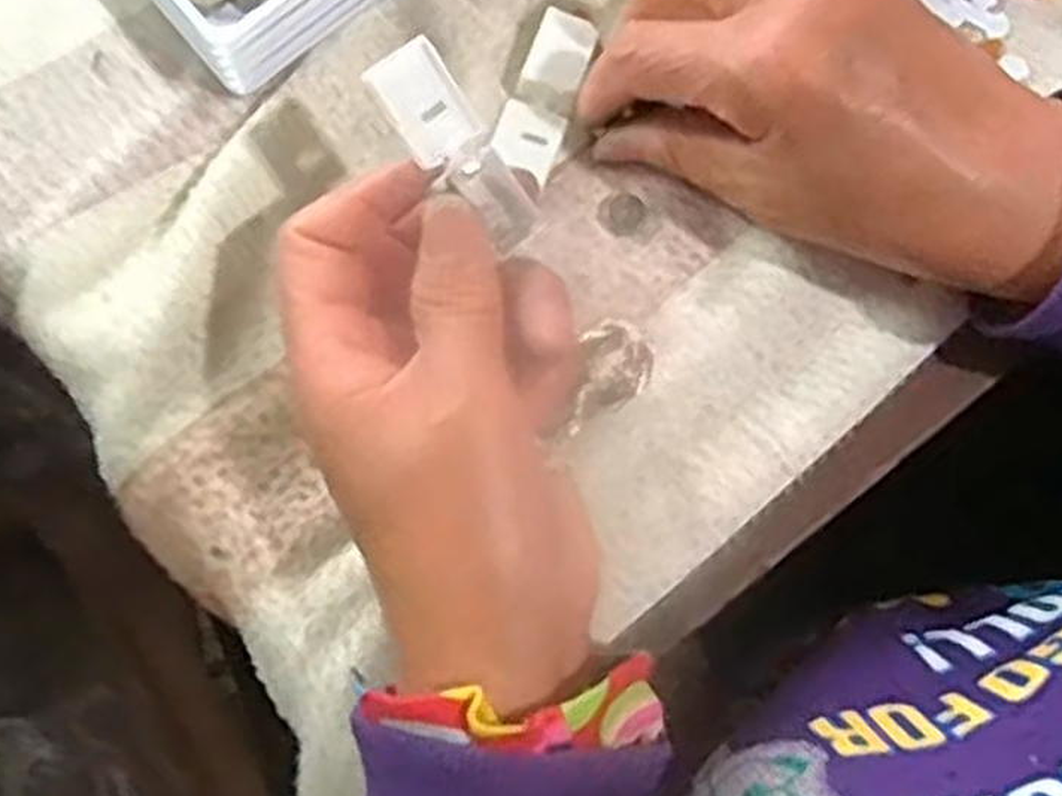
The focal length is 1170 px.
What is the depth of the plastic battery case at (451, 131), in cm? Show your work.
Endpoints: (388, 54), (522, 242)
Real size: about 5.6 cm
Size in the image = sqrt((522 - 388)^2 + (242 - 54)^2) = 231 px
Depth = focal length * real size / size in the image = 1170 * 5.6 / 231 = 28.4 cm
